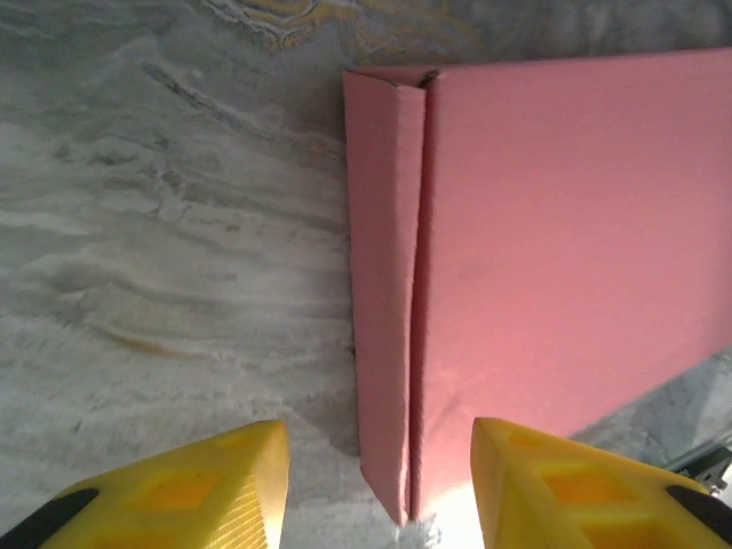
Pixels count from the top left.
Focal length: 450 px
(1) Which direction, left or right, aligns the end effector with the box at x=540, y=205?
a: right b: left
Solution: a: right
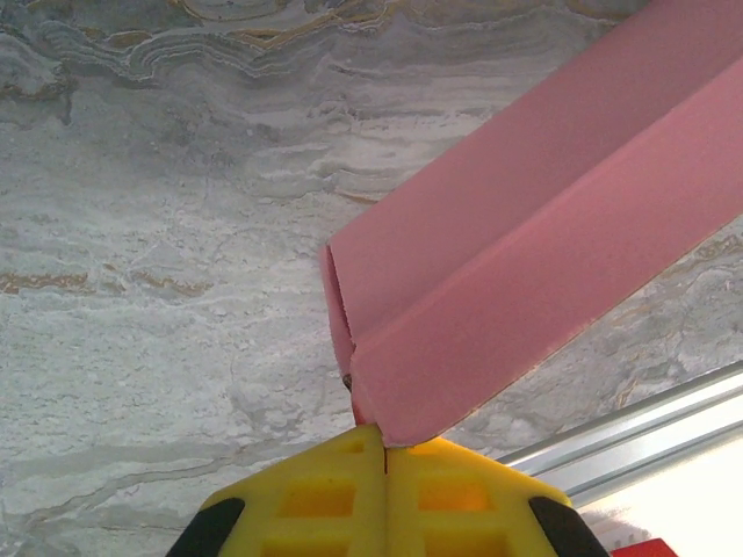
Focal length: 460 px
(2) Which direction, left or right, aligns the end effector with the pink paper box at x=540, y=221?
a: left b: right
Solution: b: right
